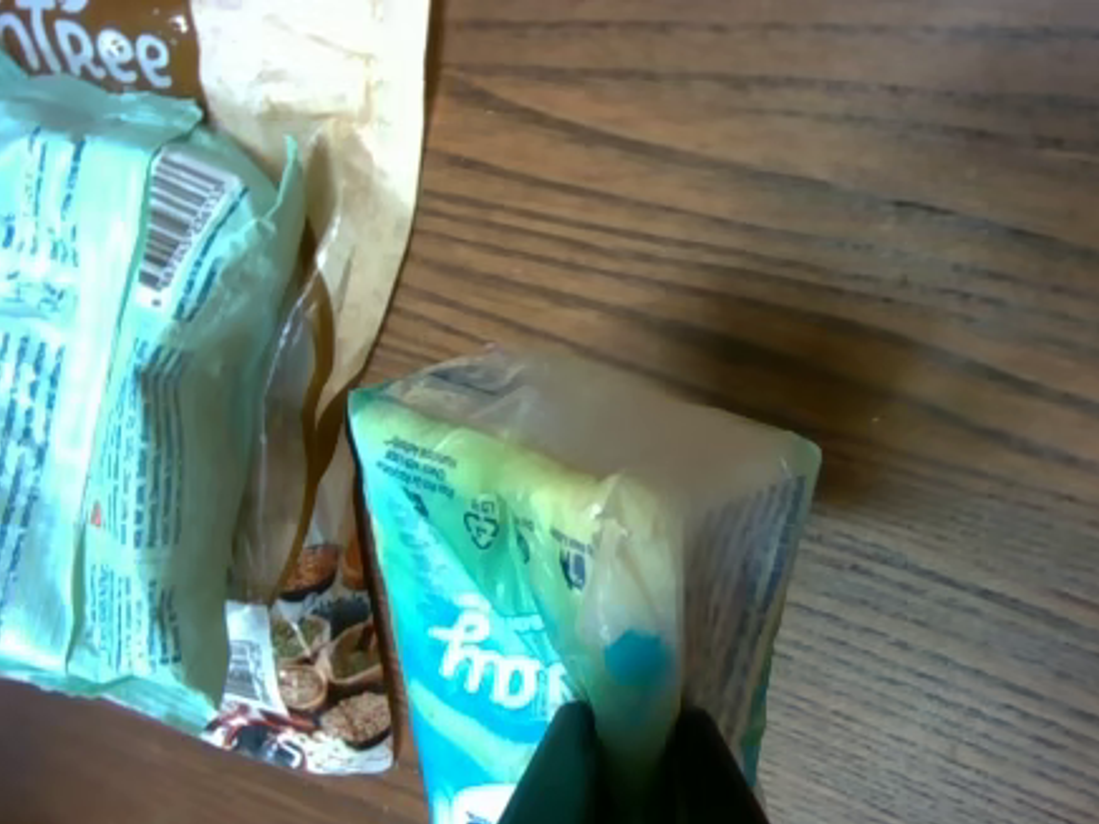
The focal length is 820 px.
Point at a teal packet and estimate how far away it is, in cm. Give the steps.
Position in the image: (97, 230)
Edges: (17, 676), (116, 95)
Span in pixels = sqrt((116 - 17)**2 + (676 - 95)**2) = 589 px
Real span ~ 12.0 cm
Distance = focal length * real span / span in pixels = 820 * 12.0 / 589 = 16.7 cm
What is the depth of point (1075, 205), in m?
0.124
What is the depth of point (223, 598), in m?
0.179
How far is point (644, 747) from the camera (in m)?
0.081
